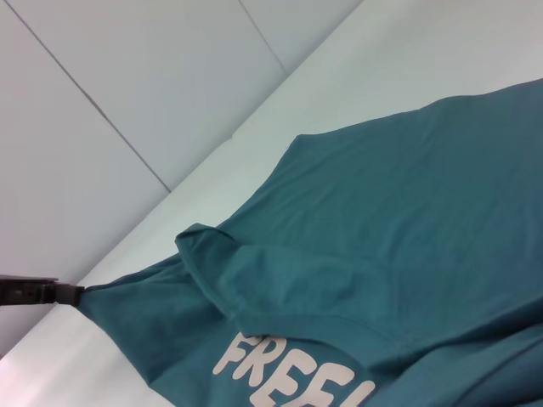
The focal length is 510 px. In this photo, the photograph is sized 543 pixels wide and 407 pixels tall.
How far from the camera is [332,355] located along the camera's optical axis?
0.375 m

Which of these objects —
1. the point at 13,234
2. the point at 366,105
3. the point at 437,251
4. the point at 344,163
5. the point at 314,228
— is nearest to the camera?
the point at 437,251

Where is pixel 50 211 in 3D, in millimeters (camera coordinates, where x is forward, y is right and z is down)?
(902, -382, 13)

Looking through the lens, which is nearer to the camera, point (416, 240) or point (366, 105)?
point (416, 240)

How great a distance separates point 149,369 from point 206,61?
72.0 cm

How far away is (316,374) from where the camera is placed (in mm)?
368

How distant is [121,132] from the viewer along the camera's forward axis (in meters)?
0.965

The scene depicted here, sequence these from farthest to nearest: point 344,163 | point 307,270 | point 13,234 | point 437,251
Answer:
point 13,234 → point 344,163 → point 307,270 → point 437,251

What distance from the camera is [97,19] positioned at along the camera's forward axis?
926 mm

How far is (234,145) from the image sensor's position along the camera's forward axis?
3.226 ft

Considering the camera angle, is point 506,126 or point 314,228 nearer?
point 506,126

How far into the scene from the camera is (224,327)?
19.21 inches

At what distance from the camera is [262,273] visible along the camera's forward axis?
50.1 centimetres

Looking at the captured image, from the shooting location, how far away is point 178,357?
19.14 inches

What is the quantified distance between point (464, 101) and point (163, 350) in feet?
1.314

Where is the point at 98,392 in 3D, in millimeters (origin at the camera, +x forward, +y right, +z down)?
(559, -186, 203)

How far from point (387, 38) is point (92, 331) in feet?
2.206

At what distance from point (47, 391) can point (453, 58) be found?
25.92 inches

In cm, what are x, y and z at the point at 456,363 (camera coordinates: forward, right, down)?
(30.3, 10.8, 9.4)

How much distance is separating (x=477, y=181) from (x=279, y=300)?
197 millimetres

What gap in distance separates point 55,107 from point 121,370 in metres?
0.524

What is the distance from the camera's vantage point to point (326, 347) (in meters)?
0.385

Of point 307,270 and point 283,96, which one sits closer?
point 307,270
